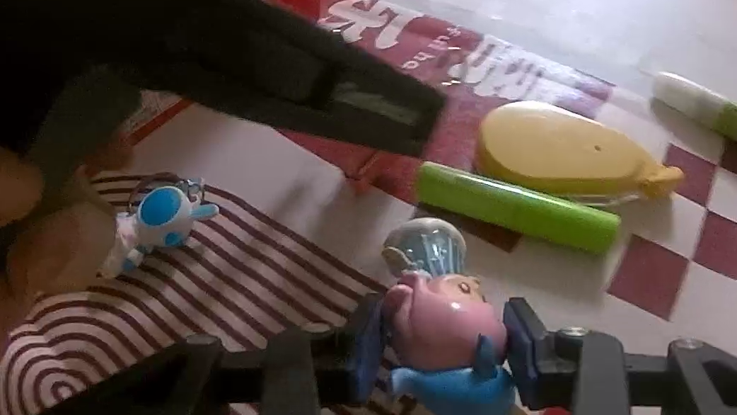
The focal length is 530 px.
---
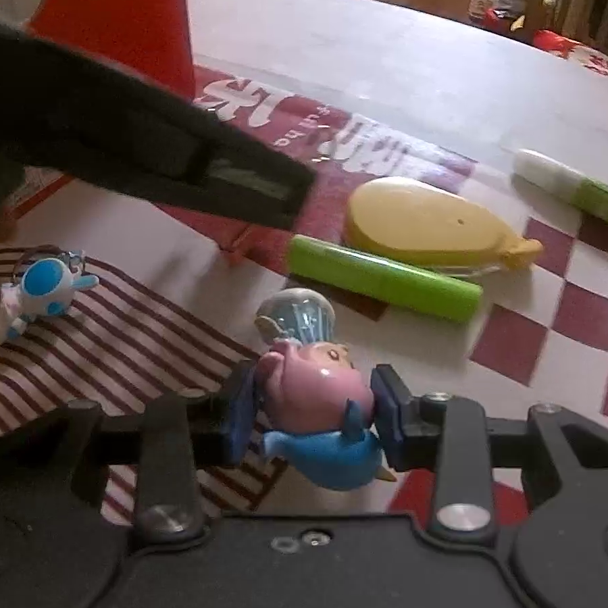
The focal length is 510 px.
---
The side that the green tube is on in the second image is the right.
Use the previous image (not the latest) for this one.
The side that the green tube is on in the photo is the right.
